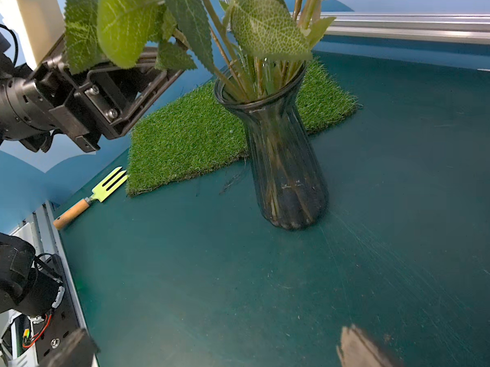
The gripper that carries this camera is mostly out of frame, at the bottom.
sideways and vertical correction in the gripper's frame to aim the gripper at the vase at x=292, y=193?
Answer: 10.4 cm to the right / 7.0 cm down
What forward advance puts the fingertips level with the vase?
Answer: 26.4 cm
